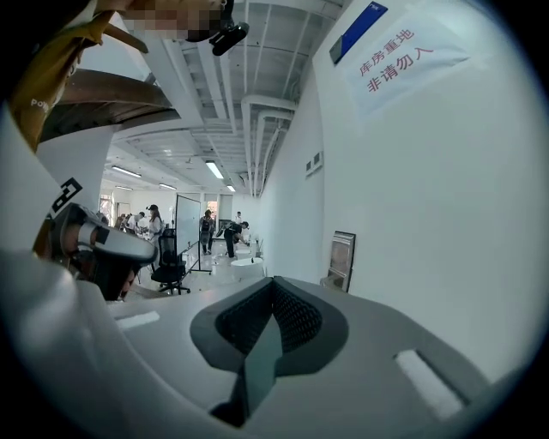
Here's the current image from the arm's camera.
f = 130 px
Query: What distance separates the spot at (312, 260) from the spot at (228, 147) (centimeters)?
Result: approx. 242.8 cm
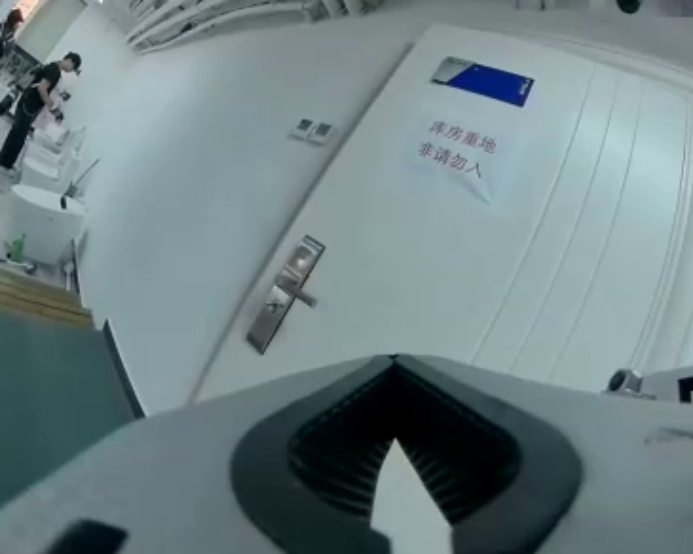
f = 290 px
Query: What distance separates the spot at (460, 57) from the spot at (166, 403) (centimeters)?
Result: approx. 165.2 cm
